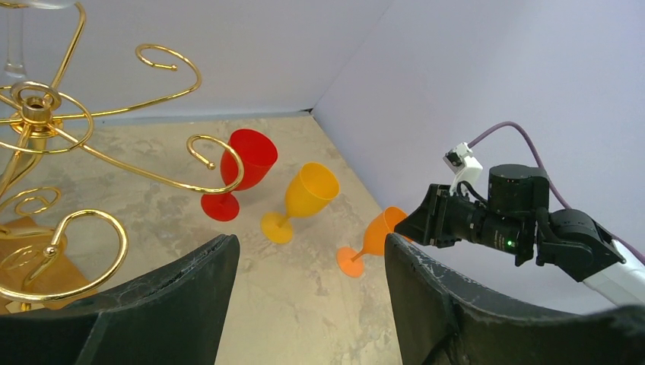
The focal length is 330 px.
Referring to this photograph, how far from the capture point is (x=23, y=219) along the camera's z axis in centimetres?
41.7

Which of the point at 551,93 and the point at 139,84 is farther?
the point at 551,93

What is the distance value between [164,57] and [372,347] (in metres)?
0.663

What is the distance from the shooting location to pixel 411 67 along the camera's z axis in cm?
85.3

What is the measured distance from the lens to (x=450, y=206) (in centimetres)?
49.5

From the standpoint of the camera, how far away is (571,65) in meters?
0.655

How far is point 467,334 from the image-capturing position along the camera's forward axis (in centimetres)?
6.4

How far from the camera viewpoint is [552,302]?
0.755m

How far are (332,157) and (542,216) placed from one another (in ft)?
2.014

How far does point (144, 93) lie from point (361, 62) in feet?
1.898

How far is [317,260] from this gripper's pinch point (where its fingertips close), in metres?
0.551

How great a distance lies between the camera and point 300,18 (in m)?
0.700

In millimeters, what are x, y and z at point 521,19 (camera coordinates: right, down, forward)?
(415, -355, 691)

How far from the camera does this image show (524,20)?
0.687 meters

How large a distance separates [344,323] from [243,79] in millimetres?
571

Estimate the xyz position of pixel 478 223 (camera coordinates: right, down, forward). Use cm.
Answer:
(21.6, 5.5, 46.6)

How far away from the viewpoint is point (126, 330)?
65mm

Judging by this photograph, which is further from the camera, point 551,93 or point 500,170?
point 551,93

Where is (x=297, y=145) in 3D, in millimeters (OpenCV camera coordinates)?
(-82, -109, 887)

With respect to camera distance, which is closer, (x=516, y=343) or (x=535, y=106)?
(x=516, y=343)

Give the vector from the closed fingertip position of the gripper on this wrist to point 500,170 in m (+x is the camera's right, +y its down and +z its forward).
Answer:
(0.236, -0.045, 0.282)

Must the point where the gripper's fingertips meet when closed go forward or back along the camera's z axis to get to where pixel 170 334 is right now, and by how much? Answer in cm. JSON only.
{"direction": "back", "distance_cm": 6.4}

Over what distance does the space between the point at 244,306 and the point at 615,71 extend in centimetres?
80.9

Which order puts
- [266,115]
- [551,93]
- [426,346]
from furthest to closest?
[266,115], [551,93], [426,346]

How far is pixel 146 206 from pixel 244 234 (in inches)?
6.86

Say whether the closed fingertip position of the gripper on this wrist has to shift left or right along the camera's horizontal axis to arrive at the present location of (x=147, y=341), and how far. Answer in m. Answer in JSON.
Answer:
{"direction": "left", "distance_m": 0.033}

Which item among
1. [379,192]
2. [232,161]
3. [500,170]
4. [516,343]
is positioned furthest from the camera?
[379,192]
